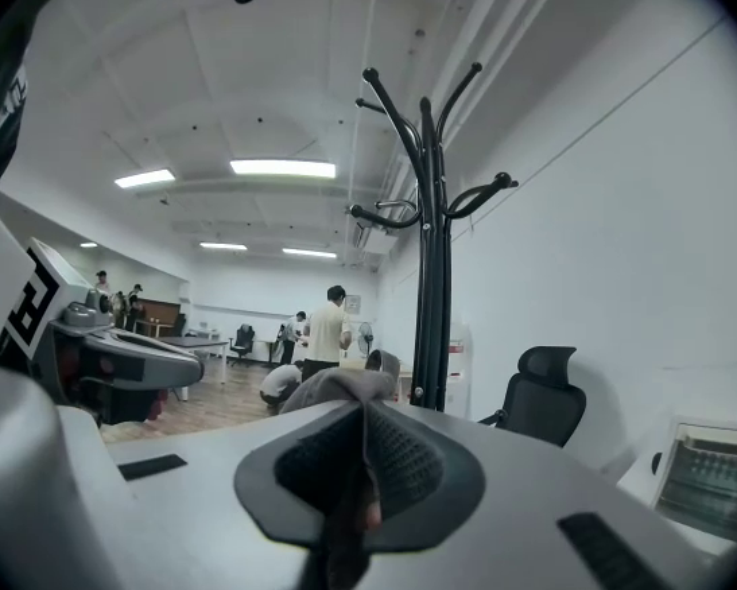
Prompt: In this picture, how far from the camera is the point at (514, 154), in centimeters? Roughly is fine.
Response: 116 centimeters, roughly.

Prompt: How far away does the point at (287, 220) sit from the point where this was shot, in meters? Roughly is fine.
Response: Close to 4.38 meters.

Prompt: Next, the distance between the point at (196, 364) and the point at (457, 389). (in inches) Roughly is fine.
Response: 68 inches or so.

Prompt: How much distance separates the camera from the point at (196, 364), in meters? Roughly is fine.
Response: Roughly 0.14 meters.

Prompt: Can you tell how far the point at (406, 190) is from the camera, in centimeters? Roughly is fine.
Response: Depth: 233 centimeters.

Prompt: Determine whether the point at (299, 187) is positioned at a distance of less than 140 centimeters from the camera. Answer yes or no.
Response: No.

